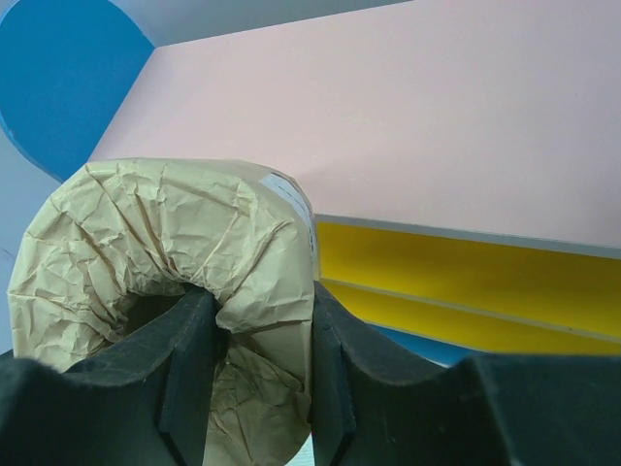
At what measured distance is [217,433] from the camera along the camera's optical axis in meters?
0.117

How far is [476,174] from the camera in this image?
0.823 feet

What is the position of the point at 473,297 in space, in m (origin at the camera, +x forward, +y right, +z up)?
(0.347, 0.127, -0.051)

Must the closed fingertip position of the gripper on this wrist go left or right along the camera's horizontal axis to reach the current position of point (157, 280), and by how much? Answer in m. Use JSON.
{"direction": "left", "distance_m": 0.026}

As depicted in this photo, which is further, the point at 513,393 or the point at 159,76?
the point at 159,76

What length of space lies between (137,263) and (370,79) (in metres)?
0.256

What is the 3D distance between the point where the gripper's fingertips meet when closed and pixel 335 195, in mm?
144

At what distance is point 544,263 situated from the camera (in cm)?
33.9

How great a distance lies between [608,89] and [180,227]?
24.8 cm

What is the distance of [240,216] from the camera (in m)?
0.117

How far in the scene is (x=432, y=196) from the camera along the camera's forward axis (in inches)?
10.02

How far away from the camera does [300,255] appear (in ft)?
0.371

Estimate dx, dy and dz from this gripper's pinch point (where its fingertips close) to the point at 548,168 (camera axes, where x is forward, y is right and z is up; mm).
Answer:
(88, 144, 52)

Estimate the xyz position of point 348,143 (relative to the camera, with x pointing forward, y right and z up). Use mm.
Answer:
(298, 26, 63)

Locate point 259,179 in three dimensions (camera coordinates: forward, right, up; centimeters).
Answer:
(13.0, -1.6, 1.7)

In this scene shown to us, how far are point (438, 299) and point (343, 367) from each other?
303 mm

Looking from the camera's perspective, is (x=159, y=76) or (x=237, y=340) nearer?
(x=237, y=340)

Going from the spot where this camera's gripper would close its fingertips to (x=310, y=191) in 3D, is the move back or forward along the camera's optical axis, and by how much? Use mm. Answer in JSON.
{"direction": "forward", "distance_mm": 143}

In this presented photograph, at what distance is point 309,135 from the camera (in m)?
0.317

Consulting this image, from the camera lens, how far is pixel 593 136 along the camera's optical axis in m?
0.235

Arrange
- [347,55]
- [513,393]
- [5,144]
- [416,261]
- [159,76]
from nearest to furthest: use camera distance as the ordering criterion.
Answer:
[513,393] → [347,55] → [416,261] → [159,76] → [5,144]

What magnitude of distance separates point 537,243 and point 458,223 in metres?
0.038

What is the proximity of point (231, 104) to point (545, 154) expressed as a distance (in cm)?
25.0

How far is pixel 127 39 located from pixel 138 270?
0.434 m

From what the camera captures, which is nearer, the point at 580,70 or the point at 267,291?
the point at 267,291

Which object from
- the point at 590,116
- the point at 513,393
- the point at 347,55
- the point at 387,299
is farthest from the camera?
the point at 387,299

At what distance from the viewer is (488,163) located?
0.251 meters
